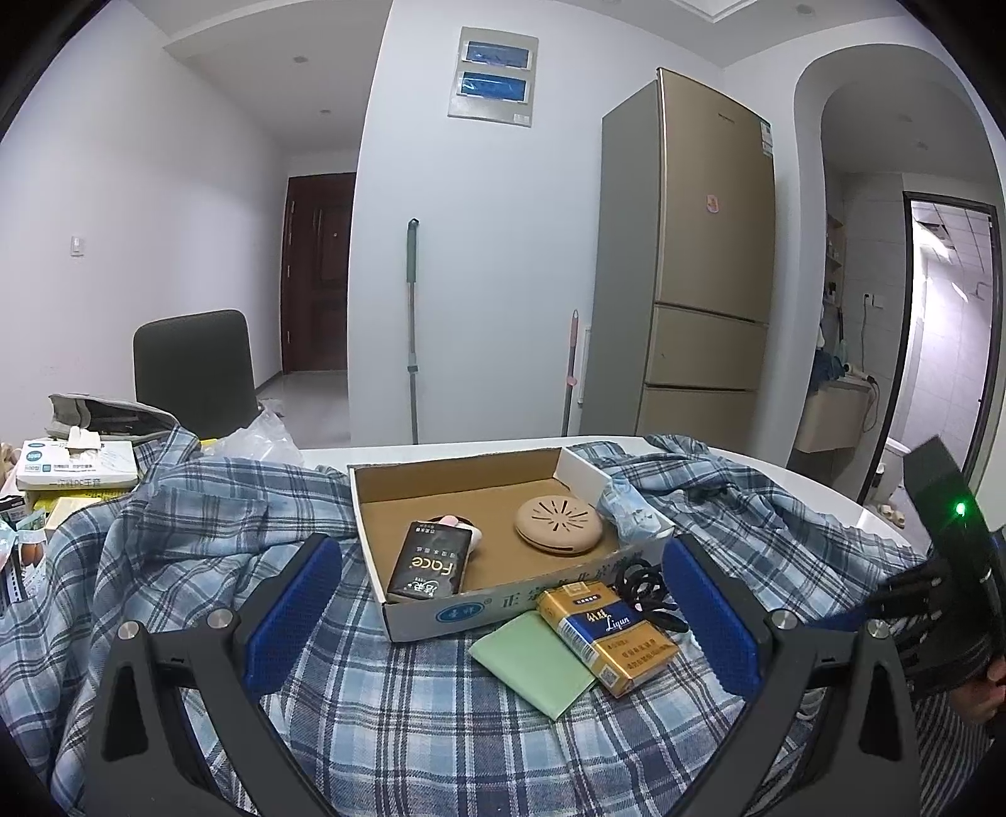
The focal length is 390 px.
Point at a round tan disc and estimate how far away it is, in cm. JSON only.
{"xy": [564, 526], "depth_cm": 34.0}
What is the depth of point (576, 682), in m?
0.19
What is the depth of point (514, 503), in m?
0.40
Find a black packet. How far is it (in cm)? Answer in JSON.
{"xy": [434, 551], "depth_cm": 26.0}
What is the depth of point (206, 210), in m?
1.71
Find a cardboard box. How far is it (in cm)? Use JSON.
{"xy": [508, 565], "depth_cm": 30.3}
